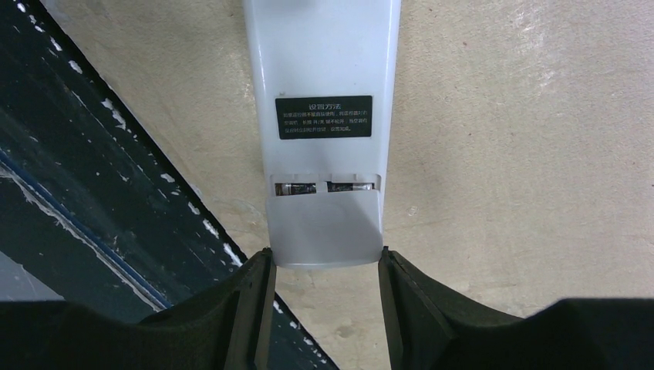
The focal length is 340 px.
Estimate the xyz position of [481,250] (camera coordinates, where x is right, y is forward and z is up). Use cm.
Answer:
(8.5, 19.1, -3.5)

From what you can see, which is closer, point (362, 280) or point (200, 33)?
point (200, 33)

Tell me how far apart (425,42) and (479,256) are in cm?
12.5

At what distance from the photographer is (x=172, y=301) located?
0.21 m

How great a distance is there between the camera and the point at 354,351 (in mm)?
244

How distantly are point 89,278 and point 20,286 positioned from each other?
0.04 metres

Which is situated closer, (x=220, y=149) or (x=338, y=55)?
(x=338, y=55)

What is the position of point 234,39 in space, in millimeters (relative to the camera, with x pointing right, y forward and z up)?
(-39, 132, 59)

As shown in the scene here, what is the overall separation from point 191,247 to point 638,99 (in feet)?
0.75

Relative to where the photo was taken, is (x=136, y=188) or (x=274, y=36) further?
(x=136, y=188)

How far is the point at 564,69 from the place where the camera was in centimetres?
13.8

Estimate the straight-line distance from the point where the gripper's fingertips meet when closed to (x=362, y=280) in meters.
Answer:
0.07

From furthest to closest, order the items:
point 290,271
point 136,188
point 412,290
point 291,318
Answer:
point 291,318, point 290,271, point 136,188, point 412,290

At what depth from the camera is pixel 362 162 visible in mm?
138

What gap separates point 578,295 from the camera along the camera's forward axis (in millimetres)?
213

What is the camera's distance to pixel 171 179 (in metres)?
0.16

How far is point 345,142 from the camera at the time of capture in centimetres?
13.4

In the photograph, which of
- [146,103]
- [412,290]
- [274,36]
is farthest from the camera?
[146,103]

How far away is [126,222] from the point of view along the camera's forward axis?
17.6 cm

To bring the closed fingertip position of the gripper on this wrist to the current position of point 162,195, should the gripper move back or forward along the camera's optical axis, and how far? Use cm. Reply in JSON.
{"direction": "forward", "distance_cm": 2.0}

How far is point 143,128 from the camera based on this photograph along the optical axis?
152mm

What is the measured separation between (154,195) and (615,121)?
0.725 ft

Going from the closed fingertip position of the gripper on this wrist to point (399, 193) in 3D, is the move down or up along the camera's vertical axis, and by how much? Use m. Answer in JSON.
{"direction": "up", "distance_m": 0.024}

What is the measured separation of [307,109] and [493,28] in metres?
0.08

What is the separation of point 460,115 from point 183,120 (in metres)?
0.12

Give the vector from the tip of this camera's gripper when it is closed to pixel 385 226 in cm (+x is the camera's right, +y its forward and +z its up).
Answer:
(3.0, 3.4, 0.6)

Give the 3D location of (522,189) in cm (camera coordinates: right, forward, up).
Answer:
(9.6, 16.9, 0.0)
